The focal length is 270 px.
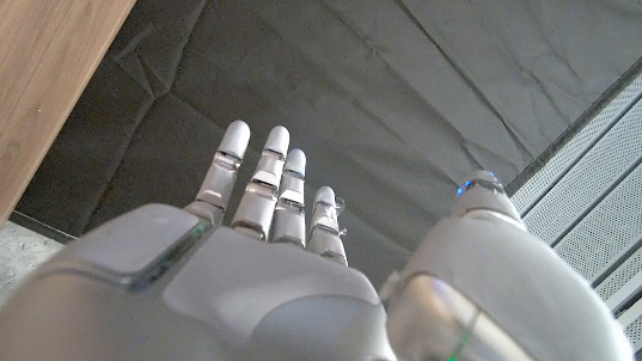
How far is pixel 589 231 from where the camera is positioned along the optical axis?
1.147 meters

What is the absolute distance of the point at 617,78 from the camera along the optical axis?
0.619 metres

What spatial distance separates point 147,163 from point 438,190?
65.5 centimetres

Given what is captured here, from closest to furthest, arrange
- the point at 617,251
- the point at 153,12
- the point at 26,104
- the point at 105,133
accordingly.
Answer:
the point at 26,104
the point at 153,12
the point at 105,133
the point at 617,251

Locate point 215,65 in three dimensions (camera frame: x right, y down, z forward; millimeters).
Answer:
(-197, -199, 496)

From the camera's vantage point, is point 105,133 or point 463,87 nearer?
point 105,133

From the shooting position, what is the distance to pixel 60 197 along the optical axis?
0.540 metres

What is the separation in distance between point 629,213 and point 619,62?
0.834 metres

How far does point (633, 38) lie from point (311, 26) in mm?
698

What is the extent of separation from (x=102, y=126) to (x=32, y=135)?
0.324 ft

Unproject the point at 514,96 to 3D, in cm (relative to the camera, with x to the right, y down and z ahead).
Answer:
(43.0, -17.3, 60.0)

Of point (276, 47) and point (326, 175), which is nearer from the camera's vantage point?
point (276, 47)

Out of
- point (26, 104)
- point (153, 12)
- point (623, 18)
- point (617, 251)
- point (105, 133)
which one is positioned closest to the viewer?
point (26, 104)

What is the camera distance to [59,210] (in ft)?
1.798

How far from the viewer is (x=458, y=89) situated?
0.576m

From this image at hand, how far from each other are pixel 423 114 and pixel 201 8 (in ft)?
1.546

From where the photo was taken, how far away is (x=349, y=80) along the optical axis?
538 mm

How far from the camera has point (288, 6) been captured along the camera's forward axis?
0.481 m

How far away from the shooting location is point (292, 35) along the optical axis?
19.56 inches

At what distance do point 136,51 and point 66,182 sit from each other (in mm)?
292

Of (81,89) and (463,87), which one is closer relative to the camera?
(81,89)

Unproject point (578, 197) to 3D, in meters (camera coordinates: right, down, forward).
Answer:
(1.154, 0.073, 1.210)

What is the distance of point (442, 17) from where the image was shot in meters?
0.523
